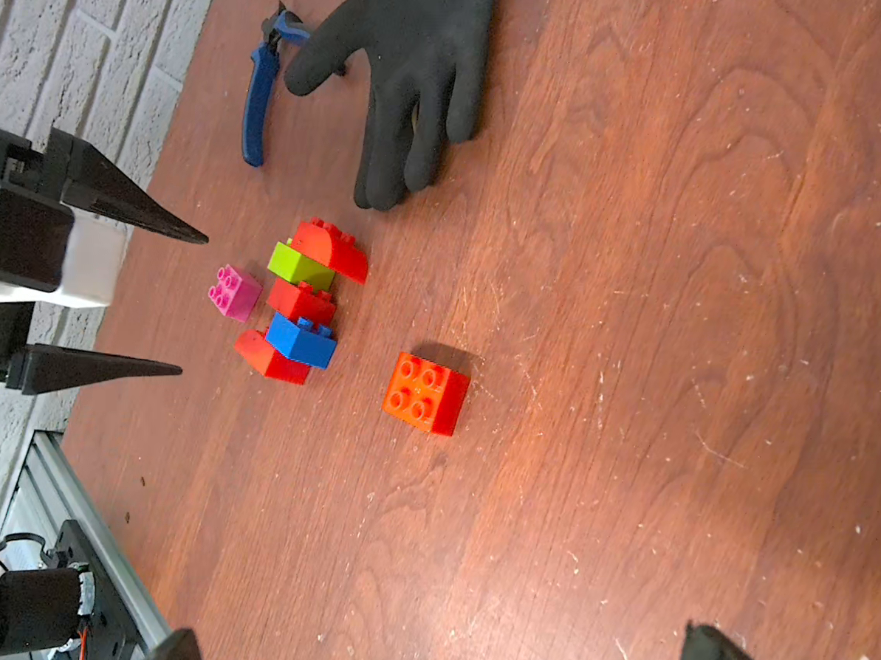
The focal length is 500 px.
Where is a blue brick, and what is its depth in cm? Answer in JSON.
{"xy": [301, 340], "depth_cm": 31.0}
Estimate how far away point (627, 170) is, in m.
0.23
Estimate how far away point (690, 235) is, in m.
0.21
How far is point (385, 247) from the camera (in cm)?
31.8
